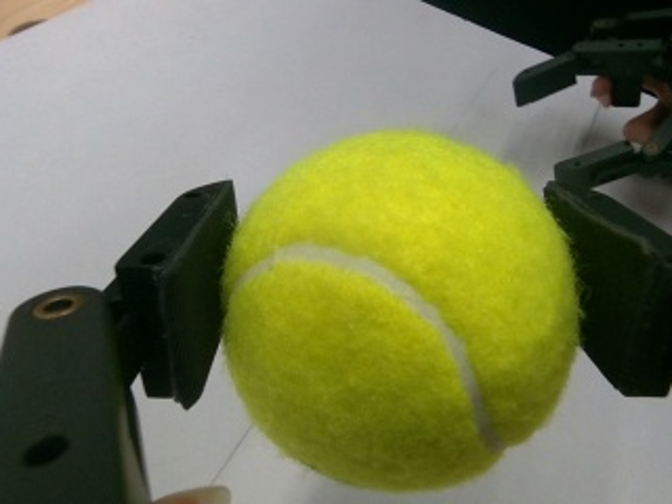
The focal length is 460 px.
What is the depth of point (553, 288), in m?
0.078
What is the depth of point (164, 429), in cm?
19.1
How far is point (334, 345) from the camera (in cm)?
7.3
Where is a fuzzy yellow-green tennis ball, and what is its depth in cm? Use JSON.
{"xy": [400, 339], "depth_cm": 6.9}
